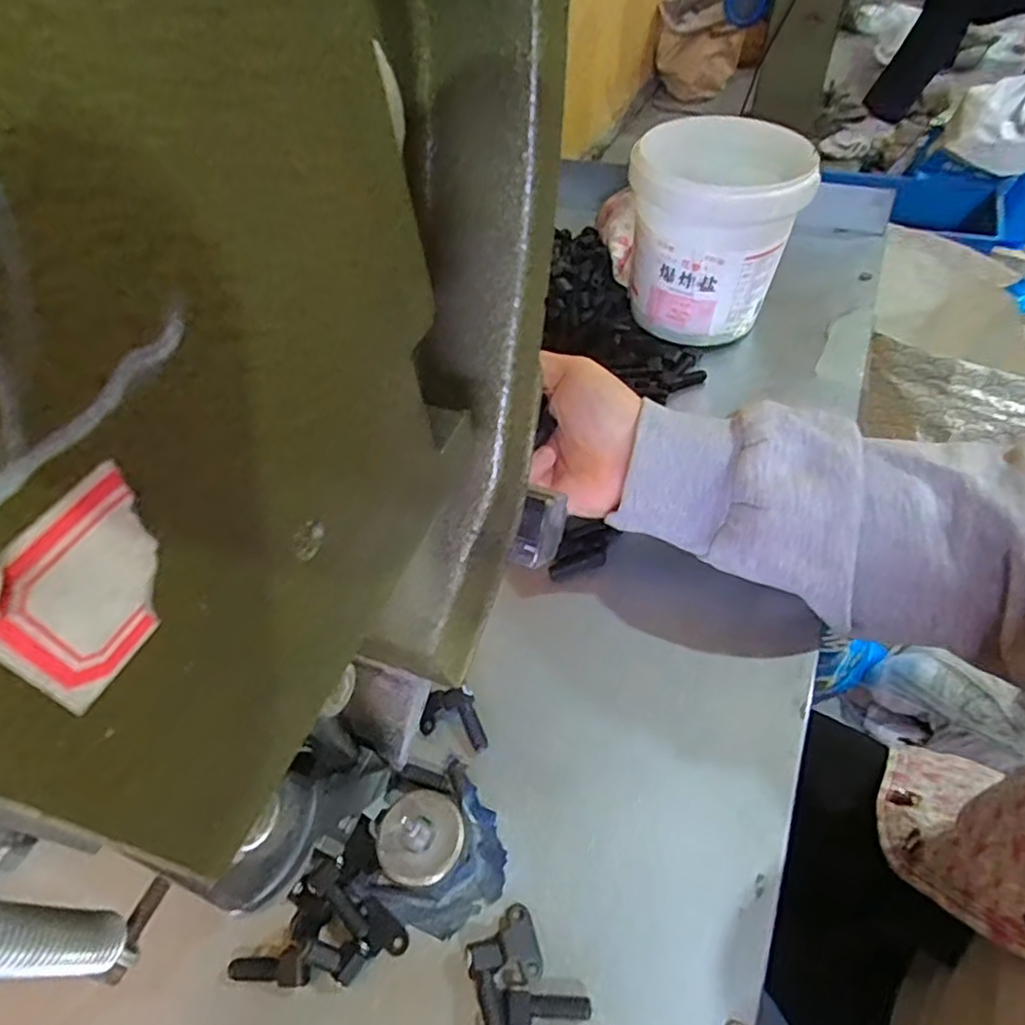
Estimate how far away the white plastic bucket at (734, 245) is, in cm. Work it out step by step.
Edges: (719, 114), (719, 346)
Real size ≈ 17.8 cm
Size in pixels = 346 − 114 = 232 px
Focal length ≈ 650 px
Distance from the camera = focal length × real size / size in pixels = 650 × 17.8 / 232 = 49.9 cm
